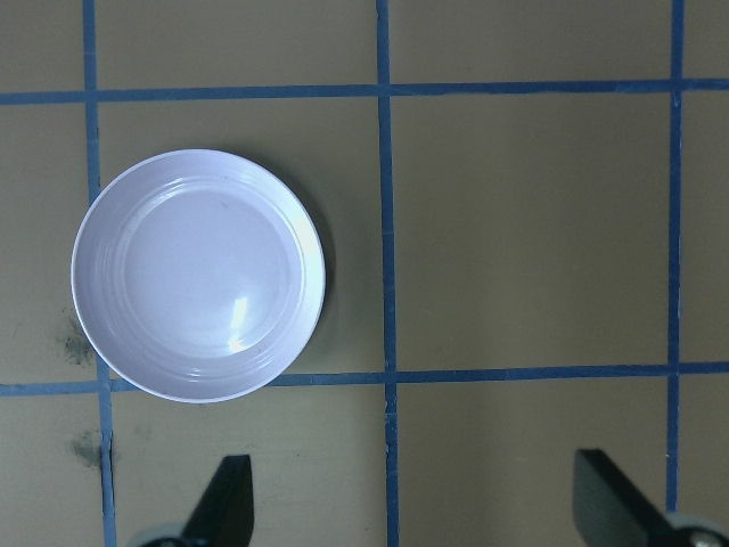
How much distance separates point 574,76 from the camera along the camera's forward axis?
436 millimetres

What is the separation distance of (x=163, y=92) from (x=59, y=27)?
0.10 meters

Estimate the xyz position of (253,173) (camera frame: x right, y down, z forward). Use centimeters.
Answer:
(-9.3, -7.7, 41.9)

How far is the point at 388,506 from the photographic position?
449mm

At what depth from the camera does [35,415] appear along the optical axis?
44.2cm

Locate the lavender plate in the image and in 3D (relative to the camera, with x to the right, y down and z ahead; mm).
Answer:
[236, 324], at (-112, 45, 440)

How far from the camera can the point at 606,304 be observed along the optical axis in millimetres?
444

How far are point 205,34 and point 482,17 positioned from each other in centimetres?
22.8

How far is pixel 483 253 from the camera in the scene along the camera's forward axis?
44.1 centimetres

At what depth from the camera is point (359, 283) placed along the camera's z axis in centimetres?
44.1

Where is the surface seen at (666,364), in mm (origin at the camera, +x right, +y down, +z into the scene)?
(252, 80, 447)

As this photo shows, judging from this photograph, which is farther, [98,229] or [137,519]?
[137,519]

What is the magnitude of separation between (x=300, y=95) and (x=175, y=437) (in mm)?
304

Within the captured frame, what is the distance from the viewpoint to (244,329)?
440 millimetres

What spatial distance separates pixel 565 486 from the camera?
0.45 m

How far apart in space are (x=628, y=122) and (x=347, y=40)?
0.795 ft

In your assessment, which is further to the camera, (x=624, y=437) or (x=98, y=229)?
(x=624, y=437)

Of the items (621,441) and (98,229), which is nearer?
(98,229)
